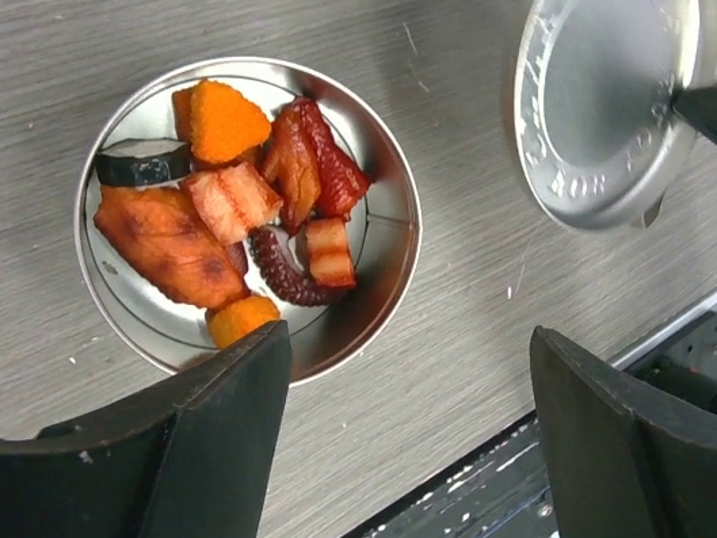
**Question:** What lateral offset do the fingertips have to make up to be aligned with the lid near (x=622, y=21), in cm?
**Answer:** 9.3 right

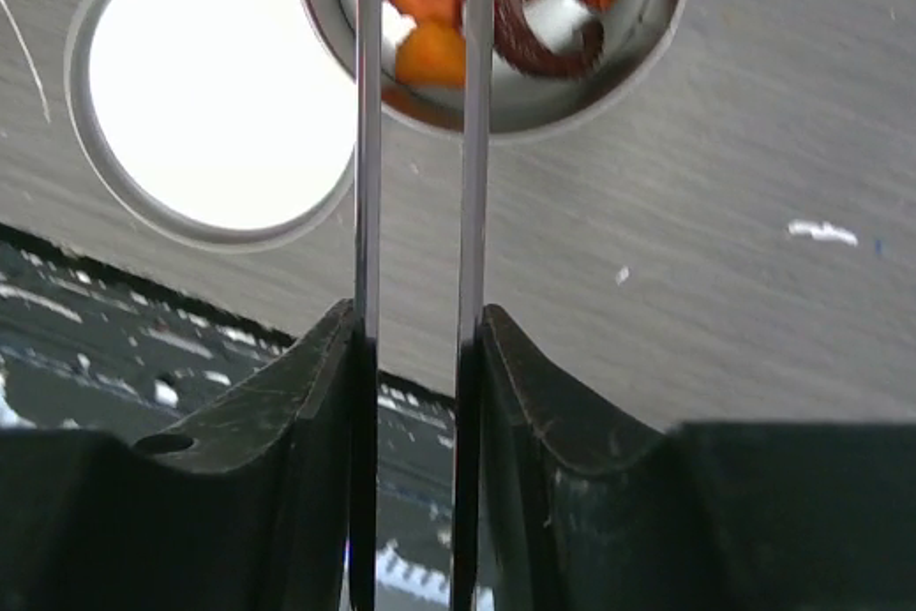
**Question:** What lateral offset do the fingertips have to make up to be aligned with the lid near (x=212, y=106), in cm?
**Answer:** 9.8 left

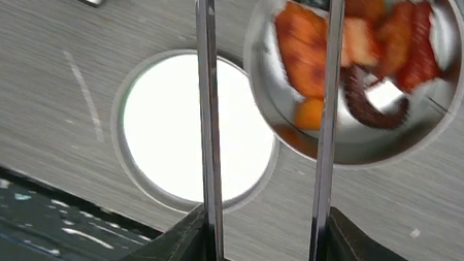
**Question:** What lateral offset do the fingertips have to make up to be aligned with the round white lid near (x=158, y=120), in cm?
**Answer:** 9.4 left

